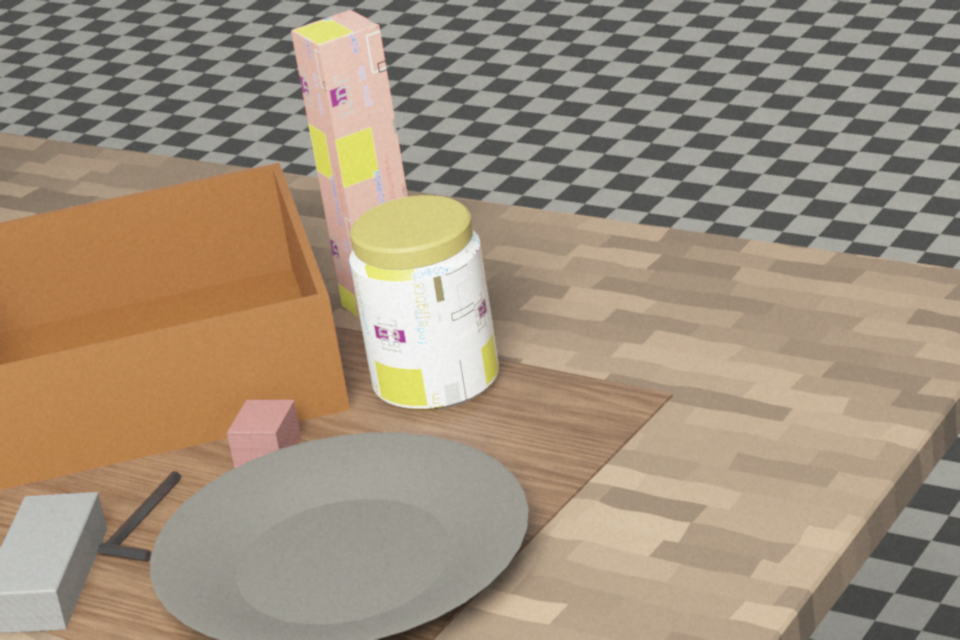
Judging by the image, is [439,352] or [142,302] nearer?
[439,352]

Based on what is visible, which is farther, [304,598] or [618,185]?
[618,185]

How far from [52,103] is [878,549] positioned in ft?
5.963

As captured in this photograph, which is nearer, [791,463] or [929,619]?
[791,463]

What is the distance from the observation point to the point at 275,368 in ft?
5.018

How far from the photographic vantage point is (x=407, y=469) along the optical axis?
1459 millimetres

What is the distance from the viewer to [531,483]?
1.450 metres

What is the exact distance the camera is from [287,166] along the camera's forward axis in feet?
11.596

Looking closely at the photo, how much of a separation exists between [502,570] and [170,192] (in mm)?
470

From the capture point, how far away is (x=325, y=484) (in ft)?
4.800

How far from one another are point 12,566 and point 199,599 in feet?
0.374

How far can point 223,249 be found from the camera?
5.622 ft

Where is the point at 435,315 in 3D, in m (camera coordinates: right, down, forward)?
(-0.027, -0.003, 1.501)

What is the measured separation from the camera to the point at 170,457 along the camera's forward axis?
5.029 feet

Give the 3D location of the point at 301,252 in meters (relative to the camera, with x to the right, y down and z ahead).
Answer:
(-0.115, -0.043, 1.588)

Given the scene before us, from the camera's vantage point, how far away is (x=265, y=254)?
1.722m

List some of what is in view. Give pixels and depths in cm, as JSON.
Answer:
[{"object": "block", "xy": [48, 560], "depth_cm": 139.7}, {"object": "hex key", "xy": [134, 520], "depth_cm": 146.3}]

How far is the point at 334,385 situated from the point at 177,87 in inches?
93.44
